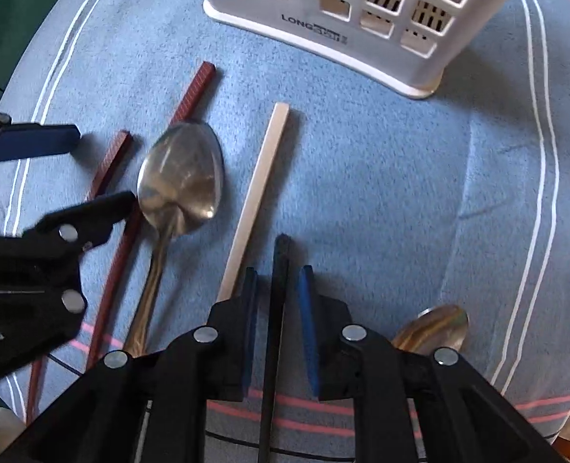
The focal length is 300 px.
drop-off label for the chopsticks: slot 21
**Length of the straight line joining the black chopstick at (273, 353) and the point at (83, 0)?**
0.272 metres

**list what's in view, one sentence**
There are two metal spoons, several chopstick-like sticks, a white plastic container, a blue striped cloth and black gripper parts.

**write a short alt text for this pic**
A black gripper reaches toward a dark stick among spoons and other sticks on a blue cloth.

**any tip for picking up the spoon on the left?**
Grip it by the handle and watch for the dark reddish stick right beside it.

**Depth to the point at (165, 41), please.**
0.135 metres

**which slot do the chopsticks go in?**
slot 21

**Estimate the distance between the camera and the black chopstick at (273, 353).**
0.133 metres

